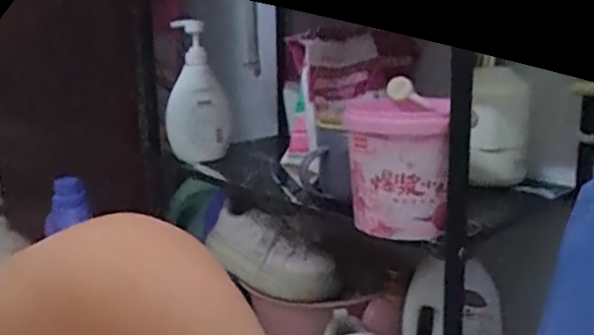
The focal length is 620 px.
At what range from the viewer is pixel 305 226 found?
0.872 metres

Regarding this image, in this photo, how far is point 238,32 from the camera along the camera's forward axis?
4.027 feet

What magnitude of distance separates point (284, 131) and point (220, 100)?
175mm

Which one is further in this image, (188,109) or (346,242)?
(188,109)

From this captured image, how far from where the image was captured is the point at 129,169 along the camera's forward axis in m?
1.041

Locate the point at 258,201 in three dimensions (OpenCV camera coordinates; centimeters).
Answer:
(-5.8, 5.0, 91.7)

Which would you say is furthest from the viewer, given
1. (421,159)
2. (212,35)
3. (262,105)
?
(212,35)

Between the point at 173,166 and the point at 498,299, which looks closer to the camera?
the point at 498,299

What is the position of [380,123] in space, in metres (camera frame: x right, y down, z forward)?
(0.080, -0.042, 0.588)

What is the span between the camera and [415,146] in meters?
0.585

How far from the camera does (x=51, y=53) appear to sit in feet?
3.479

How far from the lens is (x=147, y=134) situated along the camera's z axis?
1010 mm

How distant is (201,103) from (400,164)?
1.398 feet

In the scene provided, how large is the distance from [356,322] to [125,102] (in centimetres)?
51.9

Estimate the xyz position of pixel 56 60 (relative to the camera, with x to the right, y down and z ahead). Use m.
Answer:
(-0.414, -0.183, 1.061)

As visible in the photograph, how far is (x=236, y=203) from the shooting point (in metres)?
0.966

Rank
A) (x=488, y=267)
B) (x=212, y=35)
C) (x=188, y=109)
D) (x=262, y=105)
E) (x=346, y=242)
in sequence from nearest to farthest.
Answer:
(x=488, y=267), (x=346, y=242), (x=188, y=109), (x=262, y=105), (x=212, y=35)

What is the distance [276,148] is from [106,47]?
329mm

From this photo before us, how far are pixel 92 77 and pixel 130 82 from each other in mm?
76

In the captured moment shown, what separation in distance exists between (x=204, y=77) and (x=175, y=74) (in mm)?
52

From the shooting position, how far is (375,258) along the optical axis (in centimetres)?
82.5

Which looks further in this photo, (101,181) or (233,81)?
(233,81)

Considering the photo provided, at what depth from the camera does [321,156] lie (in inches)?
29.37
